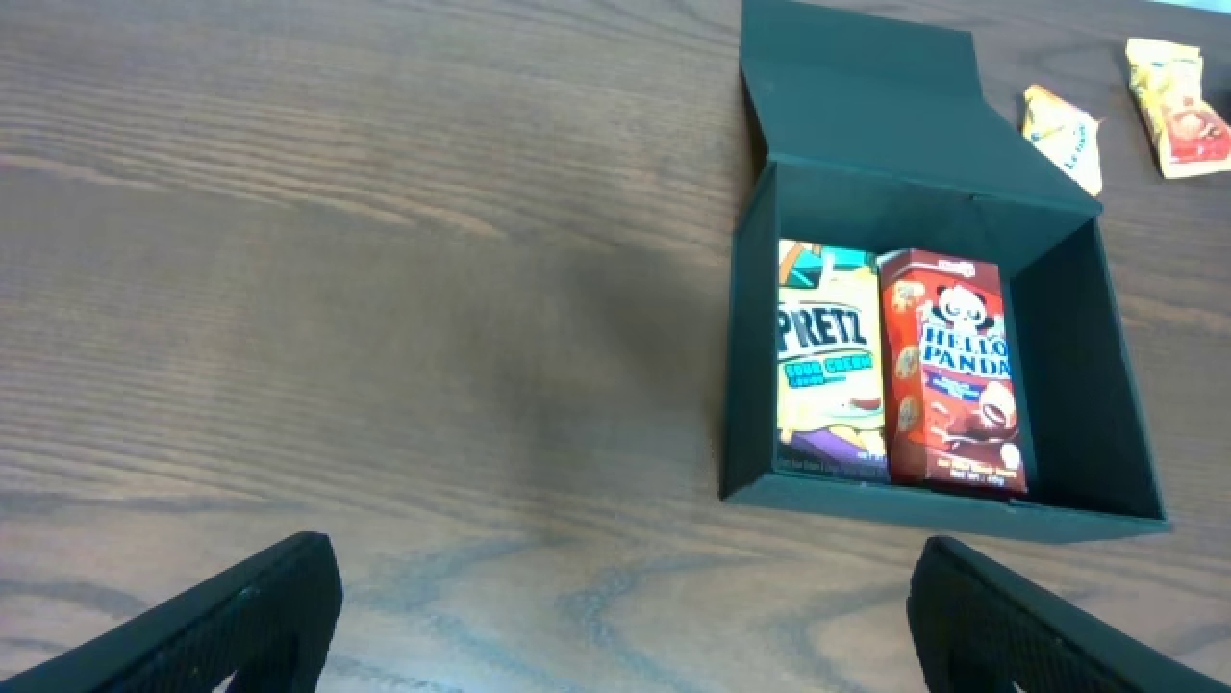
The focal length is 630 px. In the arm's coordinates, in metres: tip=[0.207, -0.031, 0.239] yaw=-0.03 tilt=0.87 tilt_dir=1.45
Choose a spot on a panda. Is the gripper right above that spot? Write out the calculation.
Panda: pixel (958, 310)
Where the gripper would land: (561, 605)
Gap right in the image ≈ 0.219 m
Gap up in the image ≈ 0.159 m
Image right, in the arm's axes = (cos(yaw), sin(yaw)) = (cos(-0.03), sin(-0.03)) = (1.000, -0.030)
Image up, in the arm's axes = (-sin(yaw), cos(yaw)) = (0.030, 1.000)
Move = gap right × image right + gap up × image up = 0.219 × (1.000, -0.030) + 0.159 × (0.030, 1.000) = (0.224, 0.152) m
Goal = tip + move = (0.207, -0.031) + (0.224, 0.152) = (0.431, 0.121) m
Distance to move = √(0.224² + 0.152²) = 0.271 m
Lined up (within 0.02 m)? 0.271 ≥ 0.02, so no
